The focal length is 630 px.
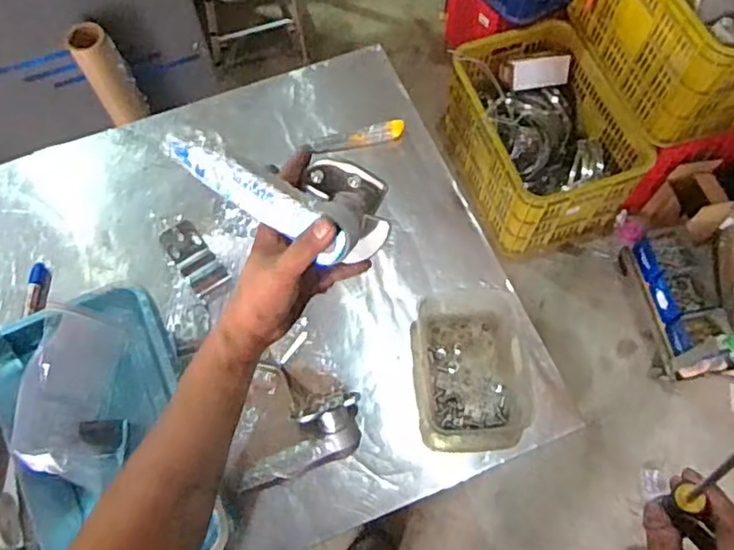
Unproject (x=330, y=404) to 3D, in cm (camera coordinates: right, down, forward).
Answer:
(-4.8, 17.2, 83.7)

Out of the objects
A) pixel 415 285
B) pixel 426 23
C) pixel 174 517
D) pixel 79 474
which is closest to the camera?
pixel 174 517

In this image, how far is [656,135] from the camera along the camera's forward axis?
1553mm

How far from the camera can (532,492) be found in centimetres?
152.9

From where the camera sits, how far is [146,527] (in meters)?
0.480

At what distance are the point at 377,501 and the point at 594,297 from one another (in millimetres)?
1089

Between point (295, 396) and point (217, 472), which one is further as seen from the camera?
point (295, 396)

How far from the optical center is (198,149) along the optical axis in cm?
52.3

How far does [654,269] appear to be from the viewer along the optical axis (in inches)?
65.07

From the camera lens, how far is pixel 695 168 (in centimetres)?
169.0

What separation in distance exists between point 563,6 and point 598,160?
427mm

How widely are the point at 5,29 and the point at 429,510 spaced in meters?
1.516

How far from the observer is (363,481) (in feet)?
2.783

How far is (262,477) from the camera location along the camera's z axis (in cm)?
81.4

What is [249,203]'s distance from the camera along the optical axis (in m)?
0.526

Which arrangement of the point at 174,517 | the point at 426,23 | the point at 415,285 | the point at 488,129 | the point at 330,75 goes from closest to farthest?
the point at 174,517
the point at 415,285
the point at 330,75
the point at 488,129
the point at 426,23

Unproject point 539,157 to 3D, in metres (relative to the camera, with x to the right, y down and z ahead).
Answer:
(0.483, -0.327, 1.762)

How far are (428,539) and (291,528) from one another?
2.567 ft

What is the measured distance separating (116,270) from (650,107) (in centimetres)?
128.2

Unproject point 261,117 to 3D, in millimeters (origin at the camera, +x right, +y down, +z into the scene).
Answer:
(-180, -270, 1078)

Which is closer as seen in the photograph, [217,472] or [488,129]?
[217,472]

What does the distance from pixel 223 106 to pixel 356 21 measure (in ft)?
3.785

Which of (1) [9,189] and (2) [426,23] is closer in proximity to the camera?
(1) [9,189]
